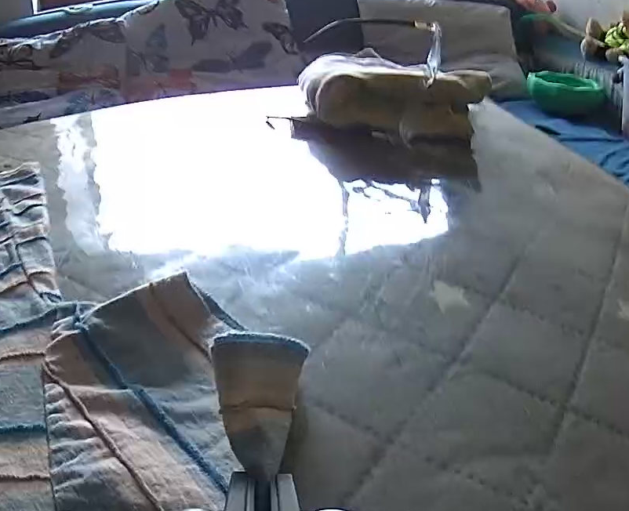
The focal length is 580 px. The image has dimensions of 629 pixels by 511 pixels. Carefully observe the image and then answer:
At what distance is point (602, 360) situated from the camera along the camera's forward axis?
237 mm

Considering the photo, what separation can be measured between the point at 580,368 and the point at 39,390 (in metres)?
0.226

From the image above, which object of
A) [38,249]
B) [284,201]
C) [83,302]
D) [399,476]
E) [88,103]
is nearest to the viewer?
[399,476]

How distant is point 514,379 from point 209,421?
124mm

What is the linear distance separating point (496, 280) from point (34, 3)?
2176 mm

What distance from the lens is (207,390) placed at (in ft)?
0.704

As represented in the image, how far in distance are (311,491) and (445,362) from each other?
87 millimetres

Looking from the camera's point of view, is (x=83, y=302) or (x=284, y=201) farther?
(x=284, y=201)

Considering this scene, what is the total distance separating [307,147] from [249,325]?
240mm

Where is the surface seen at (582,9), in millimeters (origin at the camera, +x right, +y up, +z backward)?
(1104, 1045, -2081)

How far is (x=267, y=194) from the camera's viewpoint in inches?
15.10

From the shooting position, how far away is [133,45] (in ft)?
5.882

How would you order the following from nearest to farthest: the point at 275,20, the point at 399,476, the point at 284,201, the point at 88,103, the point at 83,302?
the point at 399,476, the point at 83,302, the point at 284,201, the point at 88,103, the point at 275,20

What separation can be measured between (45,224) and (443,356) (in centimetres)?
25.5

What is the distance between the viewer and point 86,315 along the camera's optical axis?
0.236 meters

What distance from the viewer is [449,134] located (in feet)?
1.606

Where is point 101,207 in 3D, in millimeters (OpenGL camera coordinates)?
(-140, 35, -372)

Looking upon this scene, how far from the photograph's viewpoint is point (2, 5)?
182.0 cm

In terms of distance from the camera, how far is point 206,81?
1841mm

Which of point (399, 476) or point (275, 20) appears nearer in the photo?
point (399, 476)

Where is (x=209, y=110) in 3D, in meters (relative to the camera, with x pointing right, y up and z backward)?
(-0.102, 0.147, -0.569)

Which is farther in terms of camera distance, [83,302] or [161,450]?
[83,302]

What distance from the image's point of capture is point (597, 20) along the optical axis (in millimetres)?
2014
